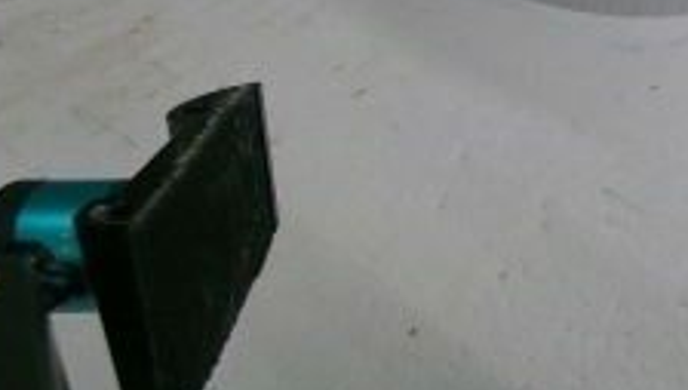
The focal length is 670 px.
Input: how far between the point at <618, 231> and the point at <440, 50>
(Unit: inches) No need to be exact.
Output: 4
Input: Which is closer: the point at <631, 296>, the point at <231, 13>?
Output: point at <631, 296>
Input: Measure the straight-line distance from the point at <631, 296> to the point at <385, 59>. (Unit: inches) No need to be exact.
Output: 5
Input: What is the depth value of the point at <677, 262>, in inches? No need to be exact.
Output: 6
